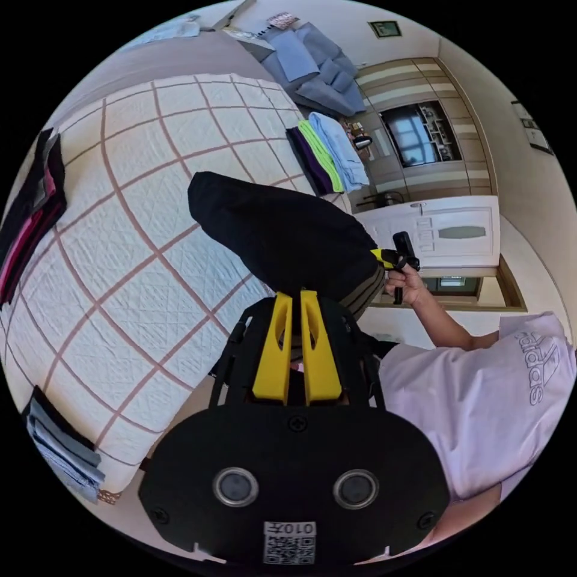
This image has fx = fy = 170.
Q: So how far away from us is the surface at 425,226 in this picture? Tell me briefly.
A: About 1.624 m.
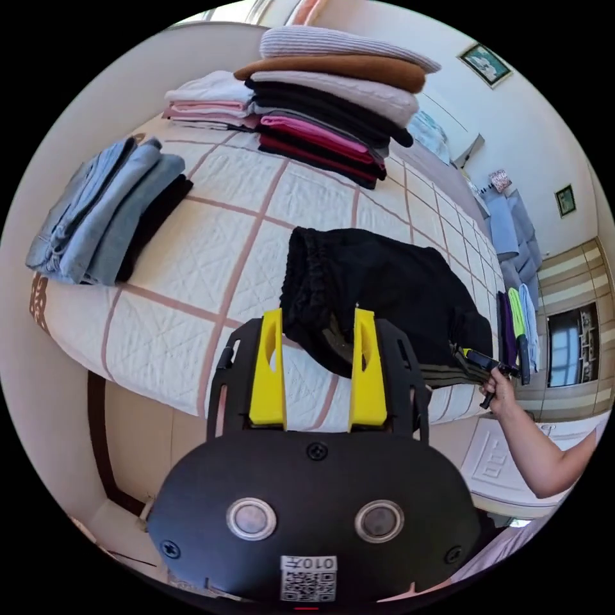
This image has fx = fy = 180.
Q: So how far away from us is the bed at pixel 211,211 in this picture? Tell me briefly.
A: About 0.259 m.
